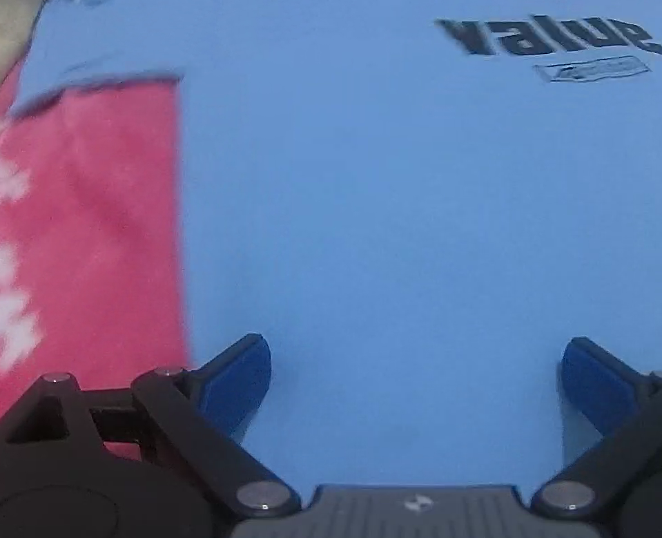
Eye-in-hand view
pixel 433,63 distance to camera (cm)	26.5
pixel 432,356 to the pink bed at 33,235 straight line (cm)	16.3
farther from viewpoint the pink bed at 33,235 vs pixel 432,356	pink bed at 33,235
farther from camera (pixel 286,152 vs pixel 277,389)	pixel 286,152
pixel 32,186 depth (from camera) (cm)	20.6
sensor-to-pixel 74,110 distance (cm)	23.6
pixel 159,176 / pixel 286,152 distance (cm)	5.6
